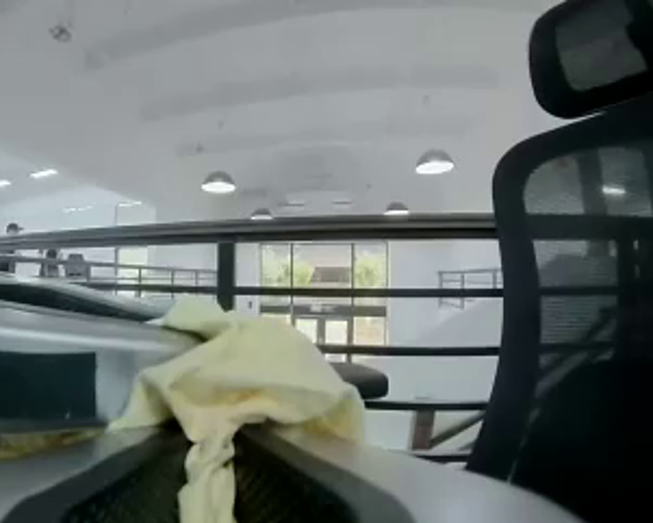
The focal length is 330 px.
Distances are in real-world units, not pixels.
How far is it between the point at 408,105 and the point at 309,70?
172.7cm

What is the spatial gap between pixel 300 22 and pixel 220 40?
987 mm

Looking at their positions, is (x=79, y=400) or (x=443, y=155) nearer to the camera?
(x=79, y=400)

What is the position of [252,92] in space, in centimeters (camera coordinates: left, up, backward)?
(98.4, 255.6, -451.7)

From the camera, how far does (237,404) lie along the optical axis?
0.10m

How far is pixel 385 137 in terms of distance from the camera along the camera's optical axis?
5.87 m

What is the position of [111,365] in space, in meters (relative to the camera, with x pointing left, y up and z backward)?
(0.055, -0.029, -0.071)

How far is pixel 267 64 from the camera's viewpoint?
4.02 meters

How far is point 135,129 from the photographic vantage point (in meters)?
4.62

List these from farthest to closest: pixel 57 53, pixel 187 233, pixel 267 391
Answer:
pixel 57 53 → pixel 187 233 → pixel 267 391

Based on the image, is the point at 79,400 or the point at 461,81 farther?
the point at 461,81

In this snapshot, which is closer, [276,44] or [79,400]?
[79,400]

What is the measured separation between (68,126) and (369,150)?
505.3 cm

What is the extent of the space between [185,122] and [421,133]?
13.545 feet

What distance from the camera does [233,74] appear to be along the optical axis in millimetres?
4147

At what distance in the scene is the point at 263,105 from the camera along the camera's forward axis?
4811mm

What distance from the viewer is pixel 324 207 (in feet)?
23.95

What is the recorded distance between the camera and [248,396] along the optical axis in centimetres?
9.8

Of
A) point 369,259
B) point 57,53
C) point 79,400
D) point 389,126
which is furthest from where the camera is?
point 369,259

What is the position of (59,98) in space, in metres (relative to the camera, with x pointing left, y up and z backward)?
(3.181, 2.128, -2.902)

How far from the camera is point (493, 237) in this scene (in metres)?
1.05

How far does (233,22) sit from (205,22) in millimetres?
332

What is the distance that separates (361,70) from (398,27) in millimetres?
930
